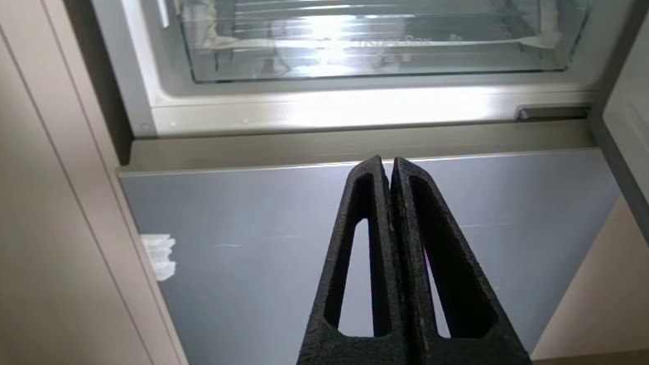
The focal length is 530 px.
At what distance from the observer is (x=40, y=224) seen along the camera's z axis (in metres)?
0.755

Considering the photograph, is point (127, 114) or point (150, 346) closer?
point (127, 114)

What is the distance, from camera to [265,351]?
34.20 inches

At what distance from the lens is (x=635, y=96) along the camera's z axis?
521 mm

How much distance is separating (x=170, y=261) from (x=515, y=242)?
1.518ft

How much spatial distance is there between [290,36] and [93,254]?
1.515 ft

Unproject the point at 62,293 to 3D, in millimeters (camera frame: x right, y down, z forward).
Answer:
(-417, 177, 863)

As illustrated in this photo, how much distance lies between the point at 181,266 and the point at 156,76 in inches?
9.90

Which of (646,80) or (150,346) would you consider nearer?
(646,80)

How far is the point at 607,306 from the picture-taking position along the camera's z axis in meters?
1.034

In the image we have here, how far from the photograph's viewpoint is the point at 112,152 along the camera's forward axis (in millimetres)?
677

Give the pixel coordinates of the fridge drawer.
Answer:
[383,16]

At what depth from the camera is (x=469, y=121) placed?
0.651 meters

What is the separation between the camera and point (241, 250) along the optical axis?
27.17 inches

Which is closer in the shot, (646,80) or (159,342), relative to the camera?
(646,80)

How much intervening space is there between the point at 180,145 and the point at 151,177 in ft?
0.176

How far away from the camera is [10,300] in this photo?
2.857 ft

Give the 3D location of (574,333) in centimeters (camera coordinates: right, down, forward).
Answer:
(52.6, 31.6, 109.5)
